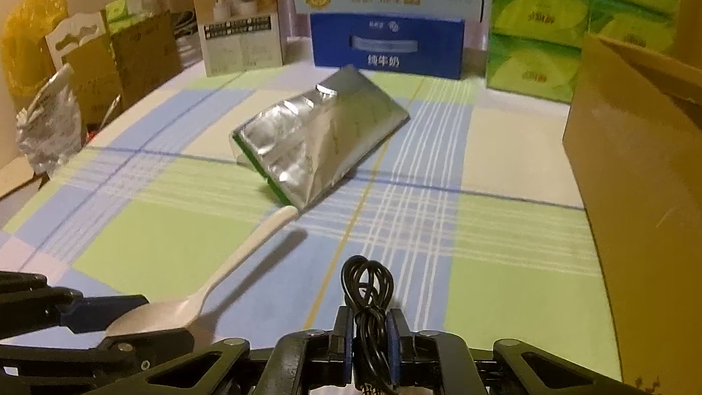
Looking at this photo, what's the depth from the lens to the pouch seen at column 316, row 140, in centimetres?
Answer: About 28.5 cm.
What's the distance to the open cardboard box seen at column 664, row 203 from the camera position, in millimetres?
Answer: Its depth is about 142 mm.
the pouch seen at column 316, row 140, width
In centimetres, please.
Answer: Around 8.1 cm, I'd say.
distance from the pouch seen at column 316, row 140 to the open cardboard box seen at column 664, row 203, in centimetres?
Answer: It comes to 24.7 cm.
